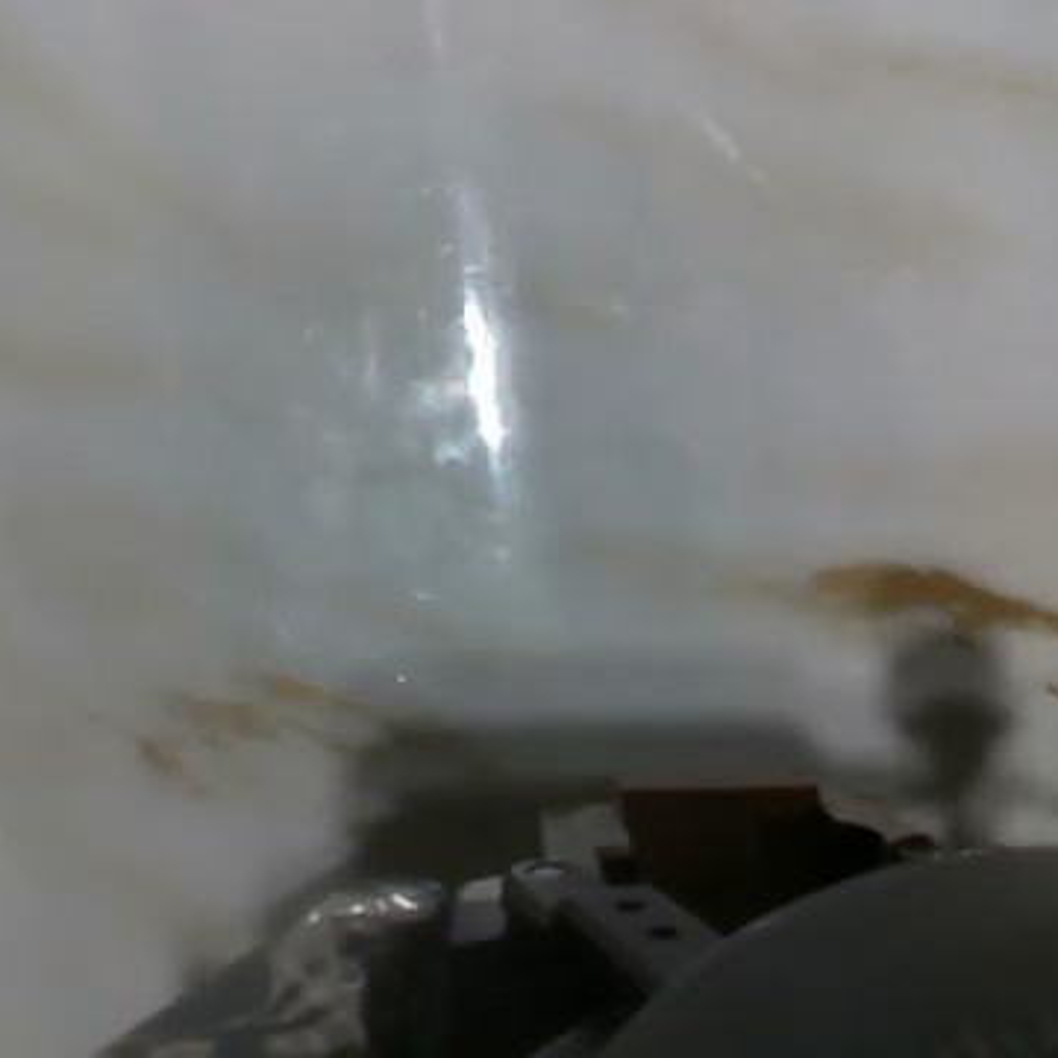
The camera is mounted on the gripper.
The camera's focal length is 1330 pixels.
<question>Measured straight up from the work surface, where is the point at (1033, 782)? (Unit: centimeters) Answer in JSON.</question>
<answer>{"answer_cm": 0.0}</answer>
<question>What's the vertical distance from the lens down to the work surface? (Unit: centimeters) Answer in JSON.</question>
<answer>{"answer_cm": 28.1}</answer>
